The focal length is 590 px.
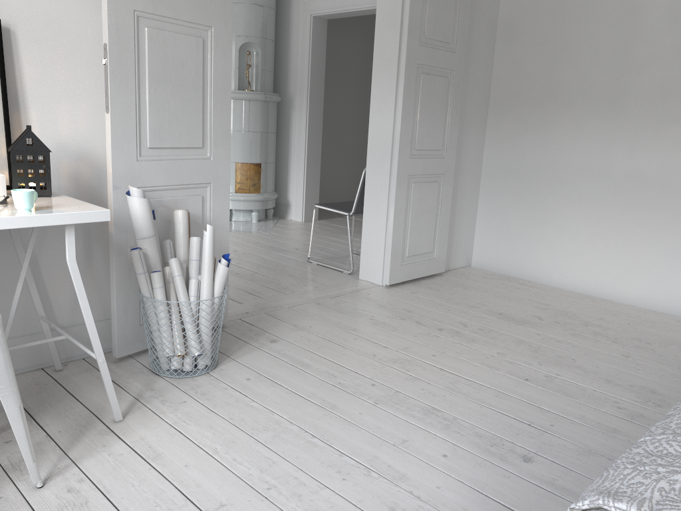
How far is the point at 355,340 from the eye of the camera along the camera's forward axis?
305cm

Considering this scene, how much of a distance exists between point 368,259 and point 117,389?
7.07 ft

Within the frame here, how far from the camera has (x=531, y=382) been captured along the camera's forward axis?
265 cm

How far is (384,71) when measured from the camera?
152 inches

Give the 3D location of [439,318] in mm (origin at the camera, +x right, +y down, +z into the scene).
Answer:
(587, 383, 3481)

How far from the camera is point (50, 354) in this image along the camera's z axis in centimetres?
255

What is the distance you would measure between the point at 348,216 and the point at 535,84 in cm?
167

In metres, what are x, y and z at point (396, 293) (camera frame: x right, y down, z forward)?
(0.37, 0.27, 3.93)

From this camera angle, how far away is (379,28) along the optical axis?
385 cm

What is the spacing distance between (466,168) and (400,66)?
3.67 ft

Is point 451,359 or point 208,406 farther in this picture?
point 451,359

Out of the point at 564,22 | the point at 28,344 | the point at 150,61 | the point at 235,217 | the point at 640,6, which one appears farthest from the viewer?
the point at 235,217

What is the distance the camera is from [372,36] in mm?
7828

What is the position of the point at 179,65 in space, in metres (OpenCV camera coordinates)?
(-0.71, -0.83, 2.60)

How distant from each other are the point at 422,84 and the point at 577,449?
2.55m

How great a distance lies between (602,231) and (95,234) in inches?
129

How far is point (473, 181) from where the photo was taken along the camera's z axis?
467 centimetres

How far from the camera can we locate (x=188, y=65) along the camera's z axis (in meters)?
2.64

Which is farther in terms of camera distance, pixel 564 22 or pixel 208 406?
pixel 564 22

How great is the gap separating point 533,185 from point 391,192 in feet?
3.96

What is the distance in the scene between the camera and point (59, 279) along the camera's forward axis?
2514 mm

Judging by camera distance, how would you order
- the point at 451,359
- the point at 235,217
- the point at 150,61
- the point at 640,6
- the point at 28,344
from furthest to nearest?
the point at 235,217
the point at 640,6
the point at 451,359
the point at 150,61
the point at 28,344

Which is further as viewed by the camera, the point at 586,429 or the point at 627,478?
the point at 586,429
